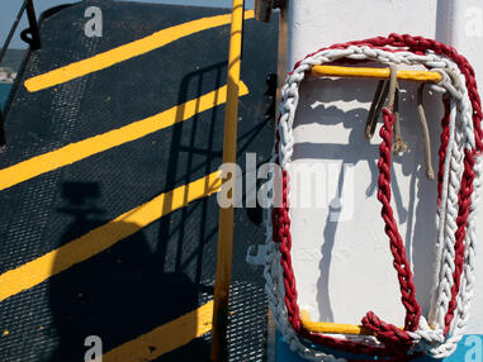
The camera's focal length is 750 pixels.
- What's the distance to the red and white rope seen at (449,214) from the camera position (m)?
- The camera is 2.08 metres from the red and white rope seen at (449,214).
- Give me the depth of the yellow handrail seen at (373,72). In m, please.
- I'd estimate 2.05 metres.
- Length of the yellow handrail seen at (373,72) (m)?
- Probably 0.35 metres.
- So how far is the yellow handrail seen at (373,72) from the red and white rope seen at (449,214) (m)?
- Best guess: 0.45 metres.
